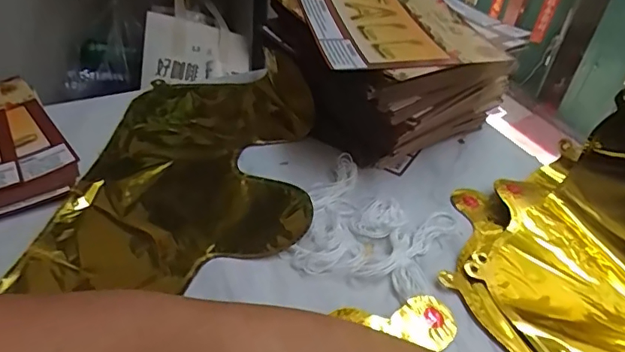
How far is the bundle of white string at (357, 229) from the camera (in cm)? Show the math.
Endpoints: (303, 236), (431, 292)
Real span ~ 11.4 cm
Span in the image = sqrt((431 - 303)**2 + (292 - 236)**2) = 140 px
Focal length ~ 510 px
Distance = focal length * real span / span in the image = 510 * 11.4 / 140 = 41.5 cm
